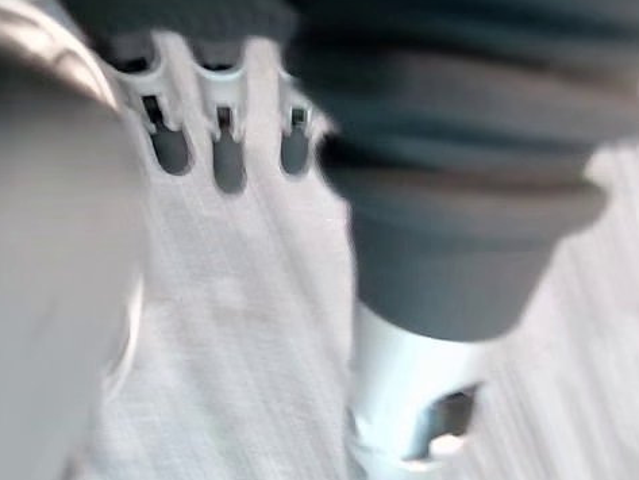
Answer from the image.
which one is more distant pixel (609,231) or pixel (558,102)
pixel (609,231)
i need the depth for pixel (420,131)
roughly 89 mm
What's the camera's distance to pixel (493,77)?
roughly 84 mm
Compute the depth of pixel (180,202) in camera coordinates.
roughly 515 mm
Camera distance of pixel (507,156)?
roughly 92 mm
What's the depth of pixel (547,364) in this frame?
roughly 734 mm
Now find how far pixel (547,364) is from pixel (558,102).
roughly 778 mm
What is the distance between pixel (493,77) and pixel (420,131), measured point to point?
roughly 16 mm
